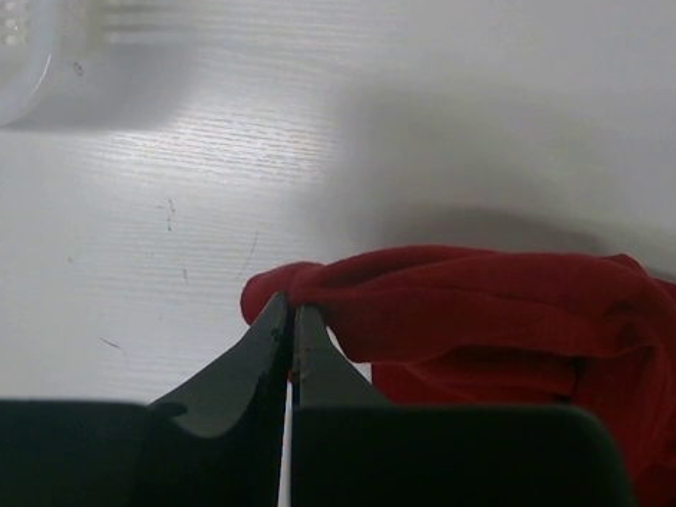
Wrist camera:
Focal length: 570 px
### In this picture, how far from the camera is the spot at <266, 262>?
about 13.5in

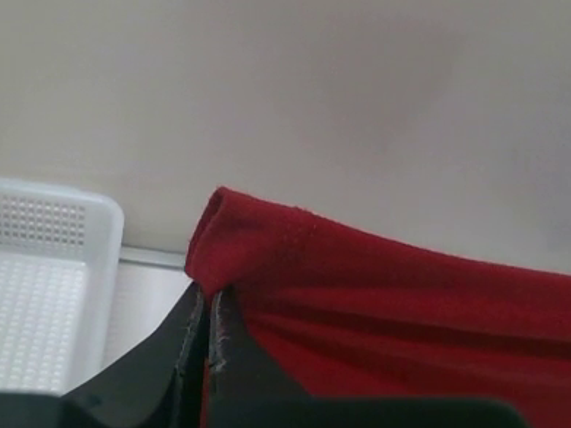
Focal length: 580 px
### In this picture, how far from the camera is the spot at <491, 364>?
about 7.2in

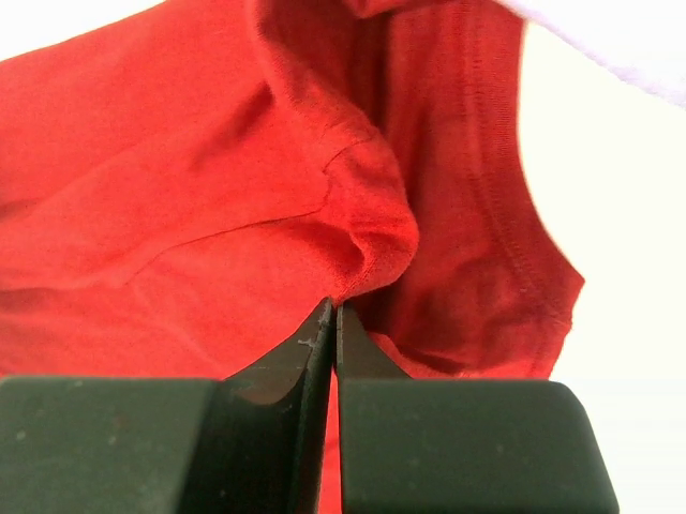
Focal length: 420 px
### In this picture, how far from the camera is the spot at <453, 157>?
about 7.2in

